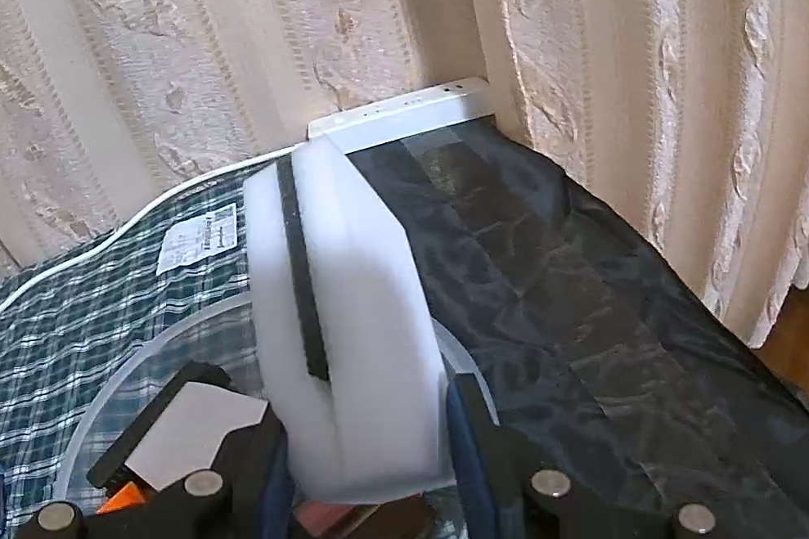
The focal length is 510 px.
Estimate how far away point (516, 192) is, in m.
0.364
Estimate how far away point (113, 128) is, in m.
0.433
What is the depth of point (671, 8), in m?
0.364
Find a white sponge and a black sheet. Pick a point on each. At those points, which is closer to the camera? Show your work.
White sponge: pixel (368, 437), depth ≈ 9.7 cm
Black sheet: pixel (600, 357), depth ≈ 23.5 cm
Depths: 9.7 < 23.5
Answer: white sponge
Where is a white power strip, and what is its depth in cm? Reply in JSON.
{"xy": [459, 101], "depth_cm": 46.9}
